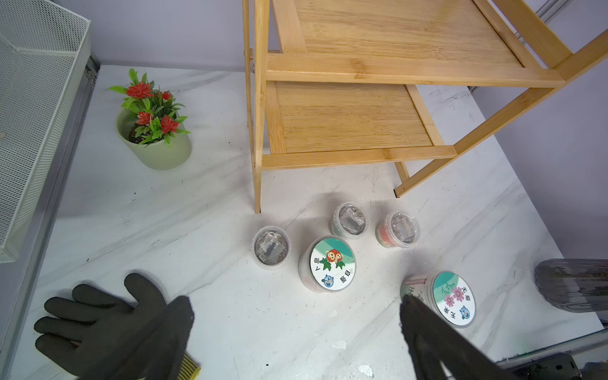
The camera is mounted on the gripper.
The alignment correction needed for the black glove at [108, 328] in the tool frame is 27.8 centimeters left and 22.6 centimeters down.
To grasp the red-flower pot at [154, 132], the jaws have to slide left.
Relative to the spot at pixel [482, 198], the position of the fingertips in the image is lower.
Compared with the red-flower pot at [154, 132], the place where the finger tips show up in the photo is lower.
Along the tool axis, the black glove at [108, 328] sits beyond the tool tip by 12.8 centimeters.
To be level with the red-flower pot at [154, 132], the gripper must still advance 28.7 centimeters.
